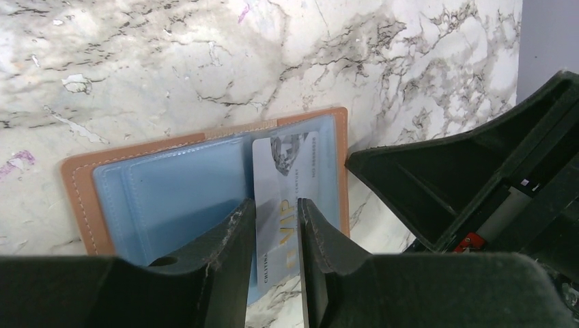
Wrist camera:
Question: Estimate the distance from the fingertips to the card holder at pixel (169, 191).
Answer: 52 mm

